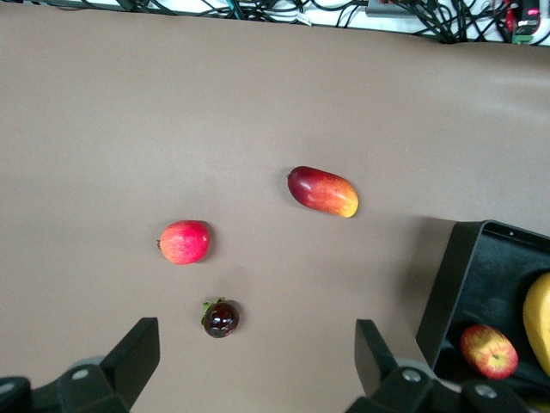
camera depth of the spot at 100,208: 0.61 m
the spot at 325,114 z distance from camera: 0.57 m
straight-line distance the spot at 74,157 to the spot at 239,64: 0.35 m
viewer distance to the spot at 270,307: 0.59 m
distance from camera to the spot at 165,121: 0.60 m
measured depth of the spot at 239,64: 0.58 m
